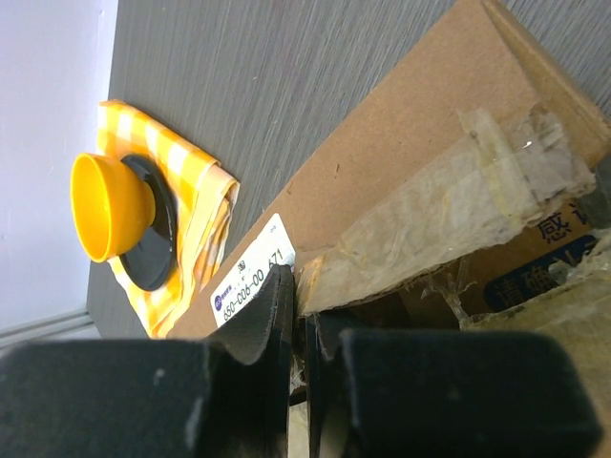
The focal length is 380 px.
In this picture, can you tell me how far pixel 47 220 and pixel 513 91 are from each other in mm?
646

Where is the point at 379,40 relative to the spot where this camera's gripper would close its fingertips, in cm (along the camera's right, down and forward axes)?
(4.5, -12.8, 6.5)

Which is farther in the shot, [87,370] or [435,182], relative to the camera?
[435,182]

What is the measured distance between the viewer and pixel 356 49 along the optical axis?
225 mm

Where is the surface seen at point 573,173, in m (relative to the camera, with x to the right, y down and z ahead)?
(0.052, -0.011, 0.073)

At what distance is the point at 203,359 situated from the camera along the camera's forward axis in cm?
3.3

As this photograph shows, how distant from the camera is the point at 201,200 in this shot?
0.327 m

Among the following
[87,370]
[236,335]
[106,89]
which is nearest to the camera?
[87,370]

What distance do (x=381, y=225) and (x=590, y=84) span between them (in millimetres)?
128

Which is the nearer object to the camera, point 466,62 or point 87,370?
point 87,370

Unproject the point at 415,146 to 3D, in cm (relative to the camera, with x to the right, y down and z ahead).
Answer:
(2.7, -2.1, 9.3)

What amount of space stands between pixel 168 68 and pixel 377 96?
0.335m

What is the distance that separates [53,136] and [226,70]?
32.6 cm

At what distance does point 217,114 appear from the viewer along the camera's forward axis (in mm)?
327

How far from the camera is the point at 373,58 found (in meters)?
0.218

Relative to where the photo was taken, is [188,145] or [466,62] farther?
[188,145]

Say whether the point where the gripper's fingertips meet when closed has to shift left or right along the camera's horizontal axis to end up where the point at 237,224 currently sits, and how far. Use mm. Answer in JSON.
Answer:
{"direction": "left", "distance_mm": 57}

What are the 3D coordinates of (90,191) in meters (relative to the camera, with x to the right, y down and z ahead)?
(-0.236, -0.043, 0.406)

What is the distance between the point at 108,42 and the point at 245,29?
27.2 cm

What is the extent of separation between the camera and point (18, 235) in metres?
0.542

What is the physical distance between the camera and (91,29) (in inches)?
17.67

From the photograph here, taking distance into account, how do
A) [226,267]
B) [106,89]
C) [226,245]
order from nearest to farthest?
[226,267] < [226,245] < [106,89]

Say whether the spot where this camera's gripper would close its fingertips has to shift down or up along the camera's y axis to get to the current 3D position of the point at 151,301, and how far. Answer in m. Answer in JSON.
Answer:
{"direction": "down", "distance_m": 0.059}

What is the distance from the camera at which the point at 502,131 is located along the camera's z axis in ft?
0.254

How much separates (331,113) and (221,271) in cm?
12.8

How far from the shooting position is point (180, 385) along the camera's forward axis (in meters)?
0.031

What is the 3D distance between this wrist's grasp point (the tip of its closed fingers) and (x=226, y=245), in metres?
0.206
